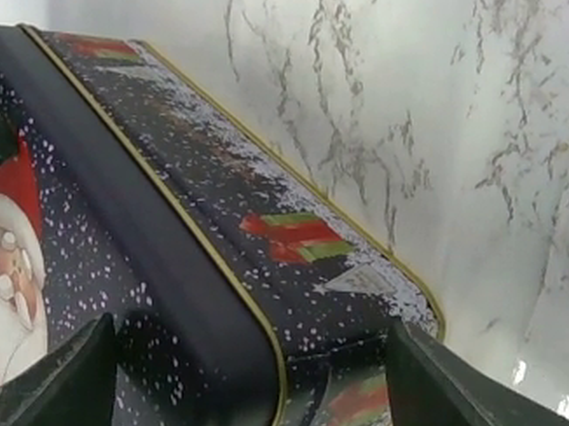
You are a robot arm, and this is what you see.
I want the depth gap: how far behind the spot at pixel (529, 391) is the spot at pixel (393, 135) (mm)?
23 mm
The tin at (143, 224) is how far from the camera (mm)?
150 mm
Could you estimate how far the spot at pixel (515, 154) is from the camera (mm)?
151 mm
Depth to the spot at pixel (534, 23), please. [mm]
146 mm
Where along the depth axis is the spot at pixel (566, 247), counting from the camera (mm)?
144 mm
Is the spot at pixel (445, 411) nearer to the point the photo was taken from than the spot at pixel (475, 205)?
Yes
What distance separates the spot at pixel (566, 247) from the spot at pixel (393, 135) (mm)?
51 mm
Work out how far the spot at pixel (515, 154) is from the tin at (143, 224). [mm]
83 mm
